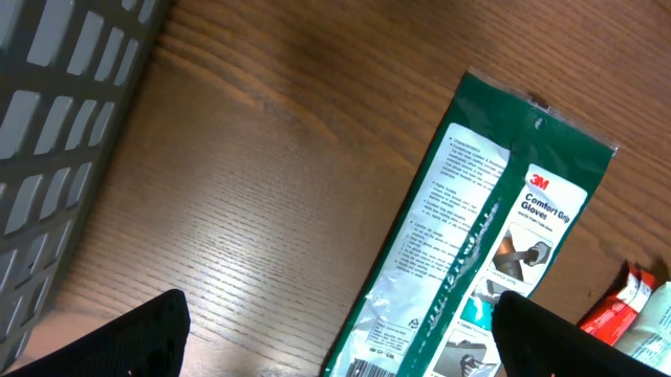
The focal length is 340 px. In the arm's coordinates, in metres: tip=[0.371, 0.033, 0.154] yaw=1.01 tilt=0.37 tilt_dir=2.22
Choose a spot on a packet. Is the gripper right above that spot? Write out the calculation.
Packet: at (609, 319)
Where the gripper would land: (306, 211)
Error right in the image ~ 0.255 m
Error up in the image ~ -0.095 m
Image right, in the arm's axes = (cos(yaw), sin(yaw)) = (cos(1.01), sin(1.01)) = (0.532, 0.847)
Image up, in the arm's axes = (-sin(yaw), cos(yaw)) = (-0.847, 0.532)
Move = error right * image right + error up * image up = 0.255 * (0.532, 0.847) + (-0.095) * (-0.847, 0.532) = (0.216, 0.165) m
New position = tip + move = (0.371, 0.033) + (0.216, 0.165) = (0.587, 0.198) m
Distance to move = sqrt(0.216**2 + 0.165**2) = 0.272 m
Lined up (within 0.02 m)? 0.272 >= 0.02, so no
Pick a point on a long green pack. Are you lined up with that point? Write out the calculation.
Long green pack: at (514, 167)
Where the gripper would land: (306, 211)
Error right in the image ~ 0.153 m
Error up in the image ~ 0.035 m
Image right, in the arm's axes = (cos(yaw), sin(yaw)) = (cos(1.01), sin(1.01)) = (0.532, 0.847)
Image up, in the arm's axes = (-sin(yaw), cos(yaw)) = (-0.847, 0.532)
Move = error right * image right + error up * image up = 0.153 * (0.532, 0.847) + 0.035 * (-0.847, 0.532) = (0.052, 0.148) m
New position = tip + move = (0.371, 0.033) + (0.052, 0.148) = (0.423, 0.181) m
Distance to move = sqrt(0.052**2 + 0.148**2) = 0.157 m
Lined up (within 0.02 m)? 0.157 >= 0.02, so no
